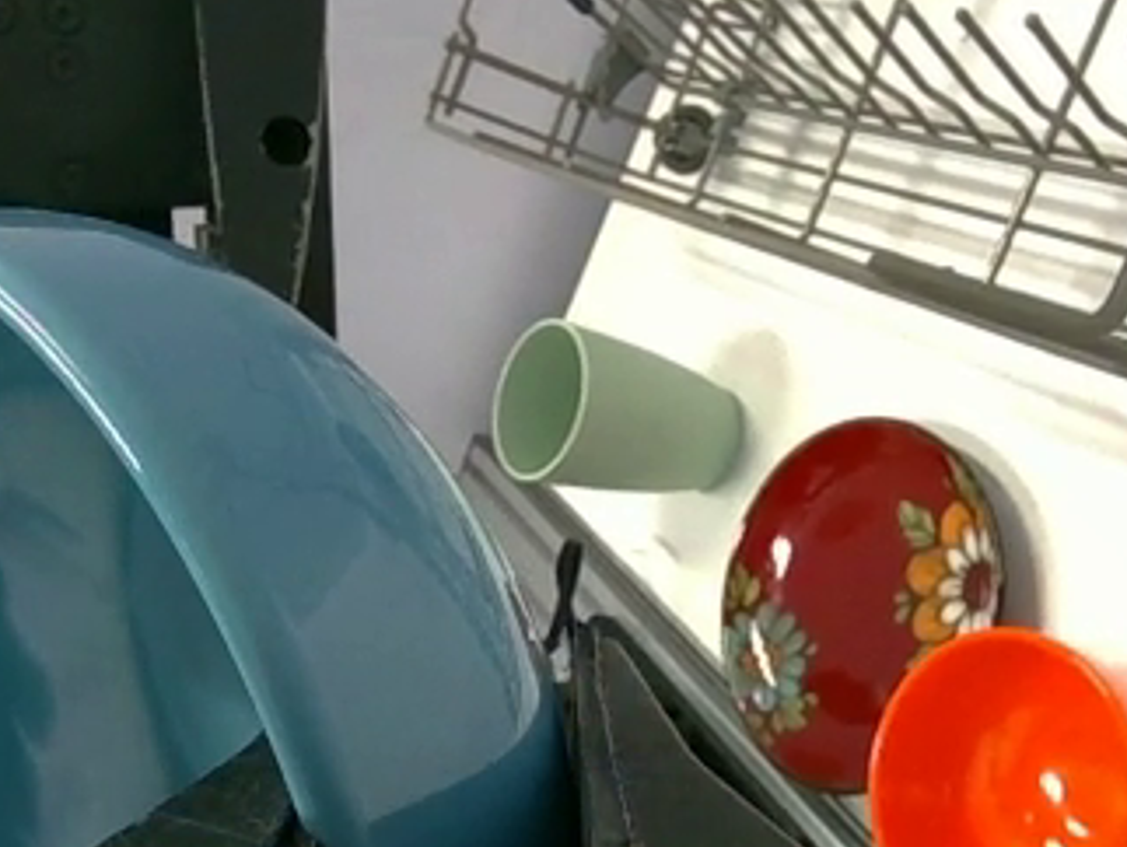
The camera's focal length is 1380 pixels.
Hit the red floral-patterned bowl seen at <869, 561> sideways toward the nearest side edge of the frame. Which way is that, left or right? right
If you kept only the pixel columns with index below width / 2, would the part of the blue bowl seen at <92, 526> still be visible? yes
